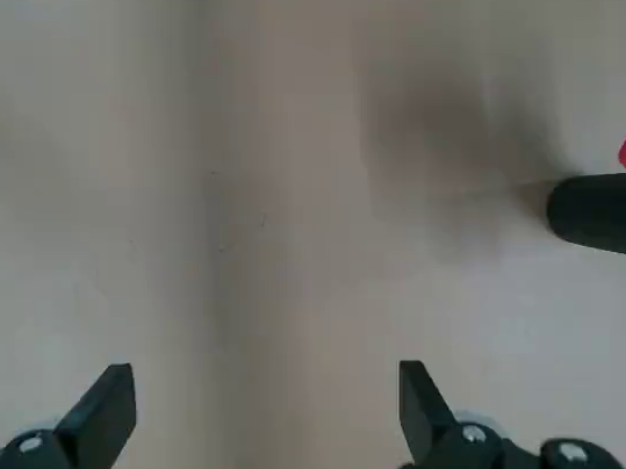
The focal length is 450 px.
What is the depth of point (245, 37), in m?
0.643
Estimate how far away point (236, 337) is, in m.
0.654
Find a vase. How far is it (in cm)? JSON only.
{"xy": [594, 211], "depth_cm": 52.6}
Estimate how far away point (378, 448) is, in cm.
65.4
